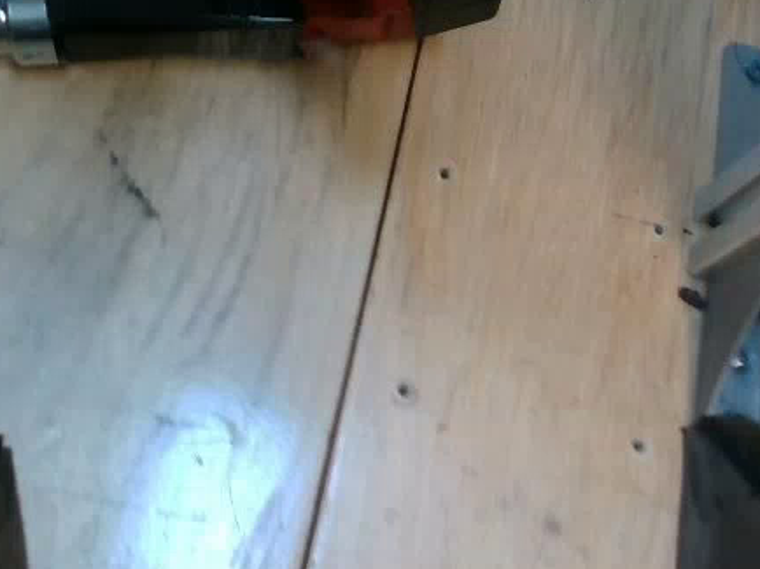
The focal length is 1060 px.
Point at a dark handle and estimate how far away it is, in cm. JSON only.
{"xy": [230, 6], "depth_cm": 30.8}
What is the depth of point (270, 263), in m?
0.306
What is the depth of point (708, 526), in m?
0.114
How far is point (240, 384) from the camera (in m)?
0.294
